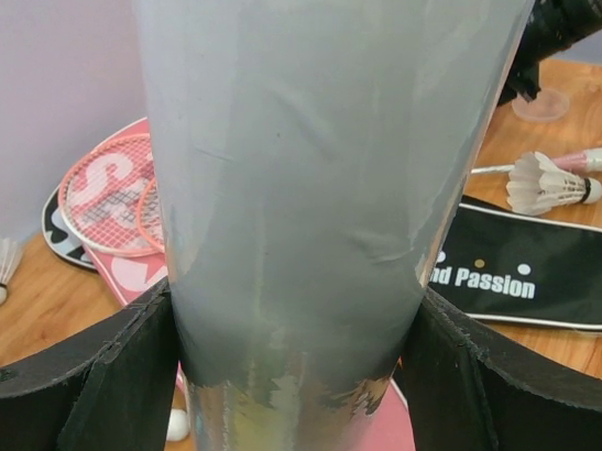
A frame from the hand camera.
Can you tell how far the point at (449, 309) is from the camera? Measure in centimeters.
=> Its depth is about 11.7 centimeters.
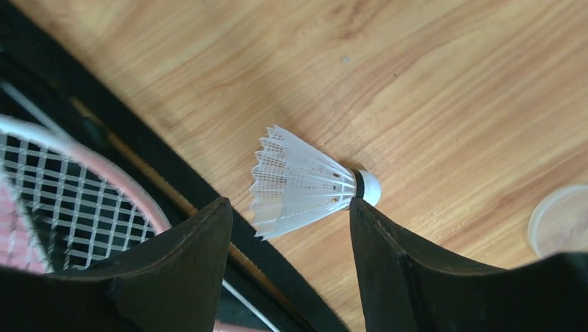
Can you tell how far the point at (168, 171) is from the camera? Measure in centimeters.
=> Its depth is about 20.0 centimeters.
